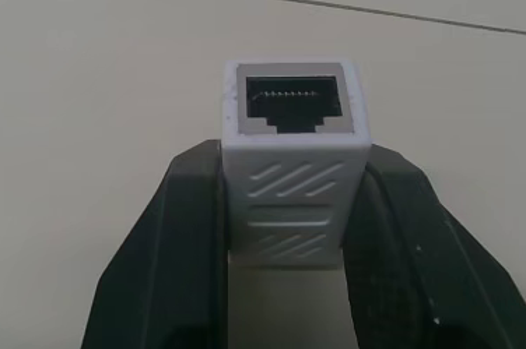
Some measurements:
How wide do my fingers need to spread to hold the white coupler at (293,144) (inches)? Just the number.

0.8

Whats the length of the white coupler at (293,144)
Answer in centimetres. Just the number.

3.4

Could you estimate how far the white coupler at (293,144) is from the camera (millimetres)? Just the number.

75

